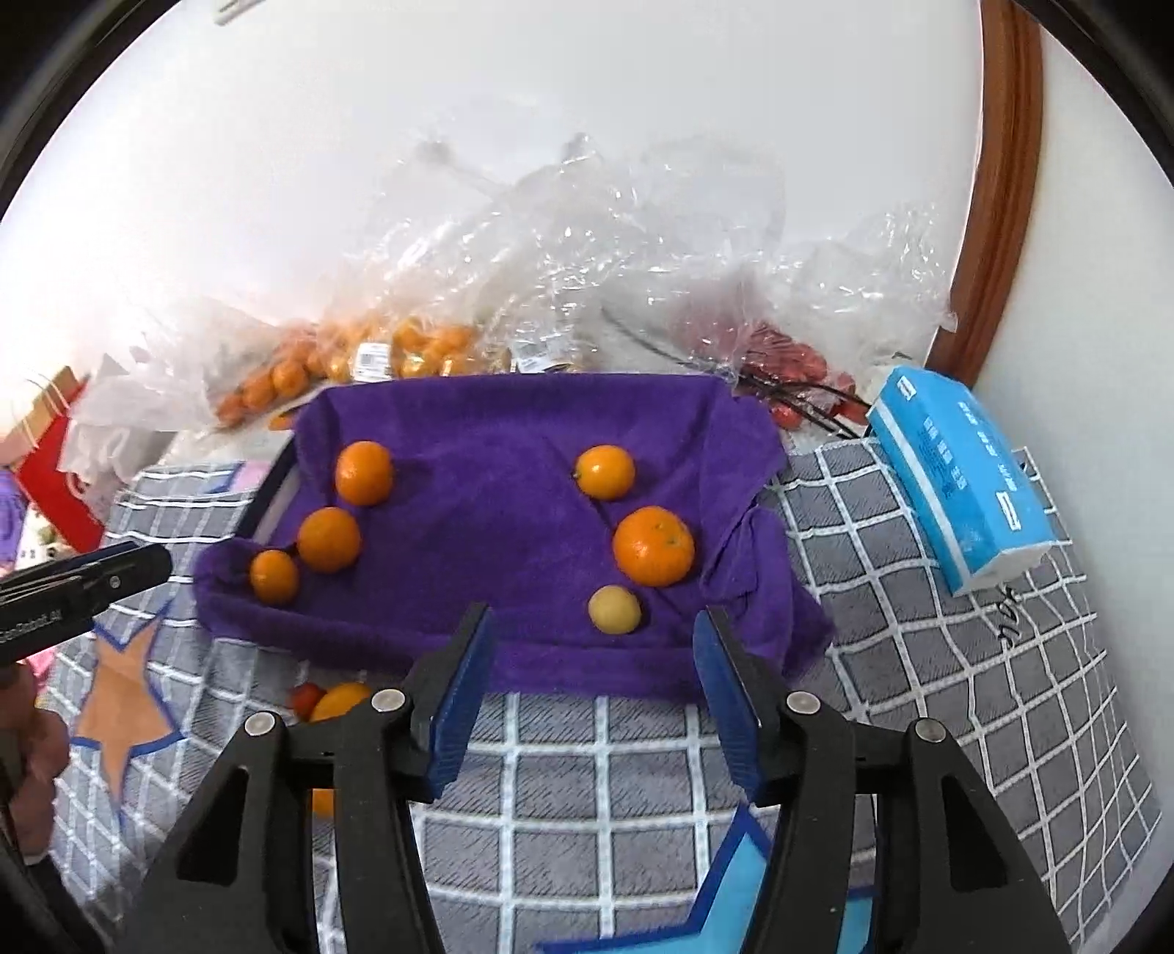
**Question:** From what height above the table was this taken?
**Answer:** 8.4 inches

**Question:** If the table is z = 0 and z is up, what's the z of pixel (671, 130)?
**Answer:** 7.5 inches

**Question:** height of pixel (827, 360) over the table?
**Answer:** 0.8 inches

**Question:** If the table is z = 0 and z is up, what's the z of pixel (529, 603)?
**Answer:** 0.0 inches

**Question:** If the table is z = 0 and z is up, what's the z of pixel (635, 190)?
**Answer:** 5.9 inches

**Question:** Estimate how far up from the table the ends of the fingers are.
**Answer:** 3.5 inches

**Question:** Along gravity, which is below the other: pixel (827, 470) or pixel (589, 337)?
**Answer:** Pixel (827, 470)

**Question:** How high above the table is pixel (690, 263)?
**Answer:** 4.3 inches

